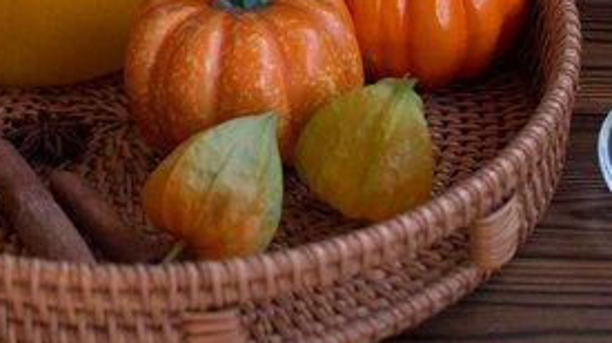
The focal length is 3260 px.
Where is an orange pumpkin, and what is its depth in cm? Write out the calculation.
Position in the image: (237, 50)
Opposite edges: (123, 74), (352, 27)
Size in the image = sqrt((352 - 123)^2 + (74 - 27)^2) = 234 px
Physical size: about 8.6 cm
Depth = focal length * physical size / size in the image = 3260 * 8.6 / 234 = 119.8 cm
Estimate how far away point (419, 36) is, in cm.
124.7
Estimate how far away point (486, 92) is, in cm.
126.9
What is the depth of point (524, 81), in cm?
127.1
